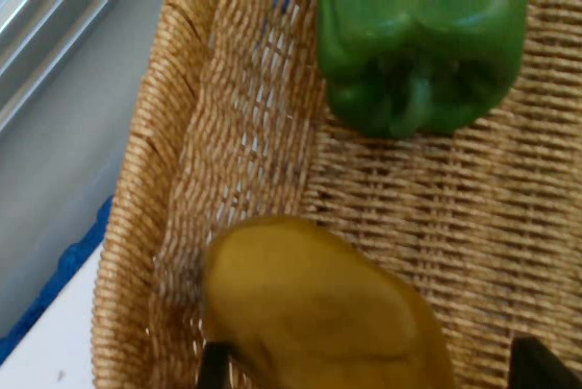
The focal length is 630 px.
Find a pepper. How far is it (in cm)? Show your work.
Position in the image: (421, 57)
Edge pixels: (320, 69), (519, 69)
Apparent size = 519 − 320 = 199 px
Real size ≈ 6.2 cm
Depth = focal length × real size / apparent size = 630 × 6.2 / 199 = 19.6 cm
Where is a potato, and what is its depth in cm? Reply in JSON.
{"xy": [327, 329], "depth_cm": 18.5}
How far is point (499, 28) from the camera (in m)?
0.184
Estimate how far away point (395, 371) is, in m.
0.183
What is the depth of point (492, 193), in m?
0.232
